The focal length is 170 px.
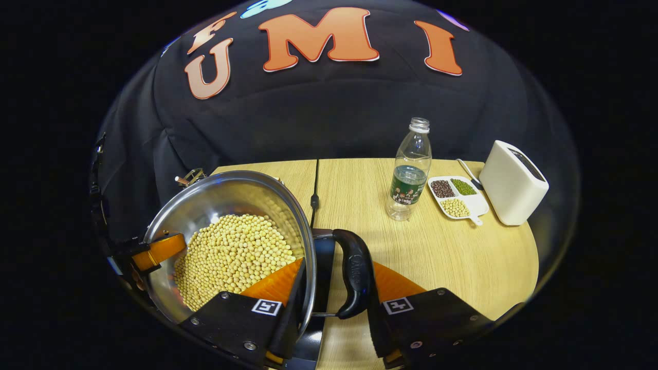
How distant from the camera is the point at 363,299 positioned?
0.076 metres

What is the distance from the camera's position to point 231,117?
1.494ft

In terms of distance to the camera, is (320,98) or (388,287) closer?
(388,287)

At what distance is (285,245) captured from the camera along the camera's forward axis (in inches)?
6.74

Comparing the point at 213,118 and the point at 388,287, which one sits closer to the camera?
the point at 388,287

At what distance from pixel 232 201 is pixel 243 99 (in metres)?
0.430

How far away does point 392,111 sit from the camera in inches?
15.69

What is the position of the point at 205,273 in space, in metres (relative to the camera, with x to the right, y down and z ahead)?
(-0.153, 0.119, 0.133)

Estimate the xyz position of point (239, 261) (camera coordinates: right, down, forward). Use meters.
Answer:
(-0.101, 0.093, 0.148)

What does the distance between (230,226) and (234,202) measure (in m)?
0.039

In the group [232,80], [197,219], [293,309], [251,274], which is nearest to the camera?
[293,309]

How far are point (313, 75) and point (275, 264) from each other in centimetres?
48.2

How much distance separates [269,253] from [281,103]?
0.457 metres

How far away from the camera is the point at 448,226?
24.1cm

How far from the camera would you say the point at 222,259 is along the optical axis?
0.149 m

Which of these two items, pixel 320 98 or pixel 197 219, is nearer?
pixel 197 219

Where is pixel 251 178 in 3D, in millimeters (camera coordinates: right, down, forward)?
(-90, -14, 171)

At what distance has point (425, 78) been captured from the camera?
0.974 feet

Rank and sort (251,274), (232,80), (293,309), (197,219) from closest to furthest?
(293,309), (251,274), (197,219), (232,80)

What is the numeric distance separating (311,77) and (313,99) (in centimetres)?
7.9

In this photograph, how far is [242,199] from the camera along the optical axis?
0.199 meters

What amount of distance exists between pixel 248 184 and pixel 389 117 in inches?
16.80

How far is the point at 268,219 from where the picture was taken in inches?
7.83
